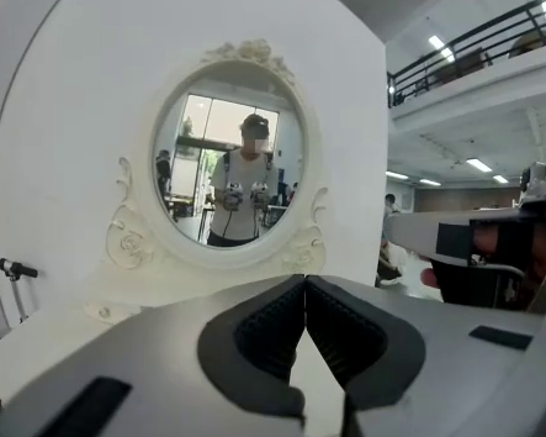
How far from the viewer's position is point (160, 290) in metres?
0.462

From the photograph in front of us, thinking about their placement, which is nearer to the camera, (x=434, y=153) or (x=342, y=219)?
(x=342, y=219)

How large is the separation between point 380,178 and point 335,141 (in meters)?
0.288

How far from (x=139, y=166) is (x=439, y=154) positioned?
484.1 cm

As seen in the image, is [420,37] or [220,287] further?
[420,37]

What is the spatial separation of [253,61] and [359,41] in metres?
0.586

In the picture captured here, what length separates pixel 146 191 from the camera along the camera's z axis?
1.521ft

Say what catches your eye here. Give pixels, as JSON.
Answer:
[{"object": "oval mirror", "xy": [233, 174]}]

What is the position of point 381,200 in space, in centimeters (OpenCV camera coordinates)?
(46.3, -6.5, 71.1)

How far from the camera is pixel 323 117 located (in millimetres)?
549

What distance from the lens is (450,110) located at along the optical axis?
4.830 ft

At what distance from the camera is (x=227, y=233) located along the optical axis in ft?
1.847

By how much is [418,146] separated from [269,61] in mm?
3954

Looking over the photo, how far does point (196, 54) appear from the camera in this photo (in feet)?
1.371

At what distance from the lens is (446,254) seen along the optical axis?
0.082 meters

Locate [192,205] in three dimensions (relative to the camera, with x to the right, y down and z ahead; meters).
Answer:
(-0.233, -0.033, 0.532)

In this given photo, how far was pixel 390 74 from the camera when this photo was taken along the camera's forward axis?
242.0 centimetres

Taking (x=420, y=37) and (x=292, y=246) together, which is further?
(x=420, y=37)
